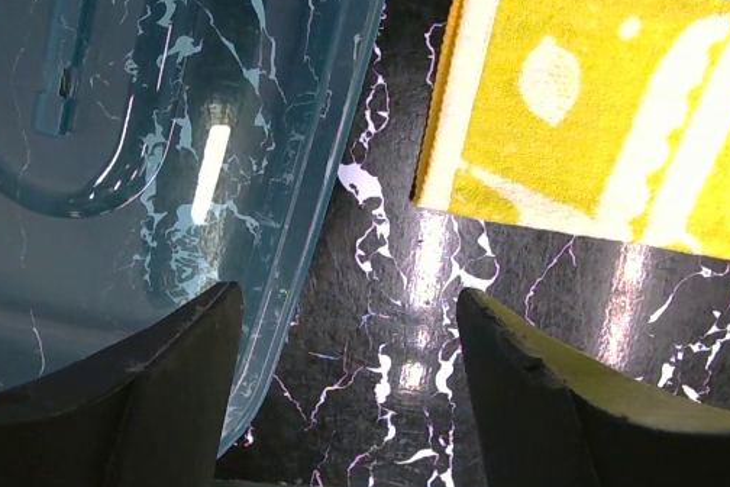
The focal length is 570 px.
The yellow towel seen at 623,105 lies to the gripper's right.
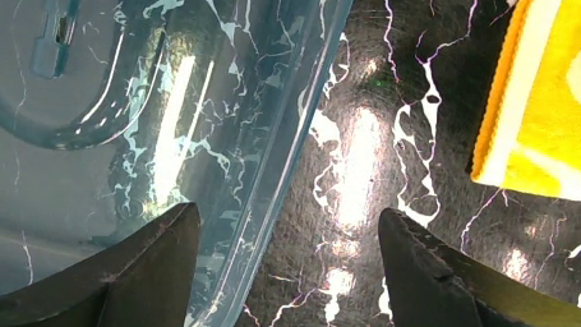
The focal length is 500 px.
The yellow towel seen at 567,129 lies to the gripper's right.
